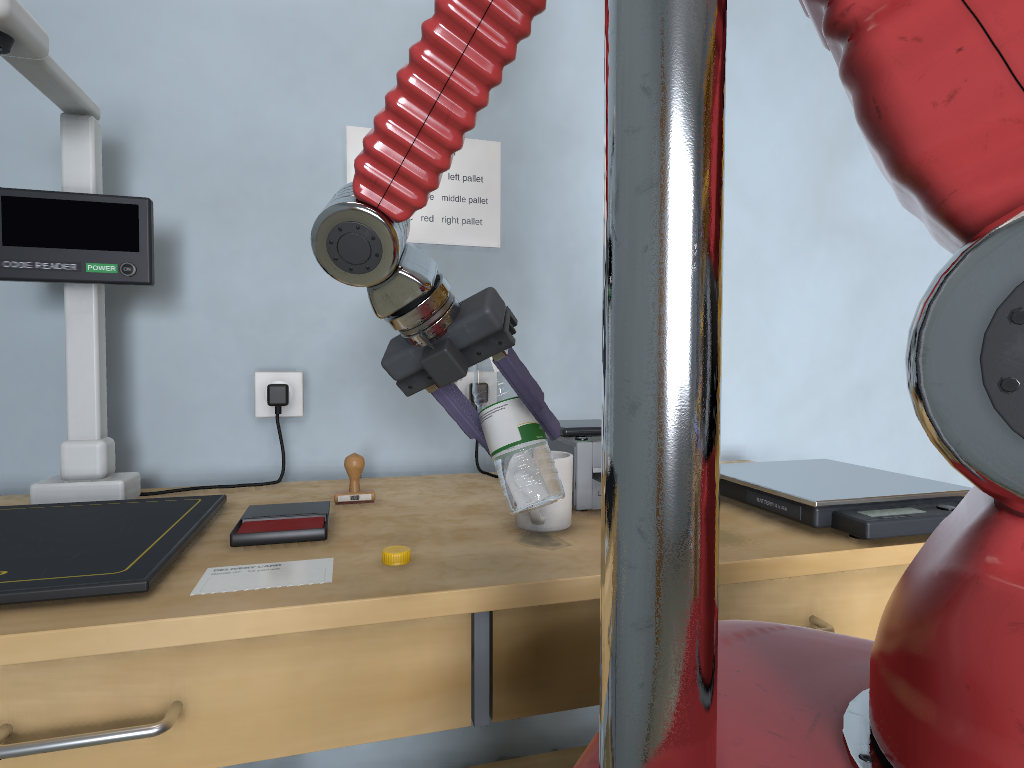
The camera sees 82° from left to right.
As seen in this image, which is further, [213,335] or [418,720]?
[213,335]

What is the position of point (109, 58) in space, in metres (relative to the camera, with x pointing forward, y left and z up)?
(1.002, 0.680, 0.550)

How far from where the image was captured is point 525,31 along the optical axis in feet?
1.358

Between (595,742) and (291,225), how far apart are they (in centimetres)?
102.2

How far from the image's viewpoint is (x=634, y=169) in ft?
0.753

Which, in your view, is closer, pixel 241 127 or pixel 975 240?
pixel 975 240

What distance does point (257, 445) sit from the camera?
1.084 meters

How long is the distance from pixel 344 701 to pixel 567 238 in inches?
37.01

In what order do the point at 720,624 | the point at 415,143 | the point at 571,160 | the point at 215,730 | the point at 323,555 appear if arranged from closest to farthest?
the point at 720,624 → the point at 415,143 → the point at 215,730 → the point at 323,555 → the point at 571,160

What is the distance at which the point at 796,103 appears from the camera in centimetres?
137.3

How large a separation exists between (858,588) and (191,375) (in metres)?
1.079

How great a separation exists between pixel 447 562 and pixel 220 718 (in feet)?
0.814

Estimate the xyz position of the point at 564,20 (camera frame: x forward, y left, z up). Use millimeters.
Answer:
(1216, -108, 744)

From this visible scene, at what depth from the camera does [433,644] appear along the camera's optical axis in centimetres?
59.2

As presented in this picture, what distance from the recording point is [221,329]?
3.484ft

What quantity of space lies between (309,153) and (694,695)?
1111 mm

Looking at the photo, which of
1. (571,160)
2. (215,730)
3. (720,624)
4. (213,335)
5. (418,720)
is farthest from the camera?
(571,160)

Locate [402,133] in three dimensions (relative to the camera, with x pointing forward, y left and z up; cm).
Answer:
(44.9, 8.3, 18.9)

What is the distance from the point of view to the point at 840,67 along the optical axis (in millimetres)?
264

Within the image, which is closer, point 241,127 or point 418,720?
point 418,720

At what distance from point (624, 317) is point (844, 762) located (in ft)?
0.741

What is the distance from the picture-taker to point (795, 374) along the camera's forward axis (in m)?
1.396

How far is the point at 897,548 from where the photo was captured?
0.713 m
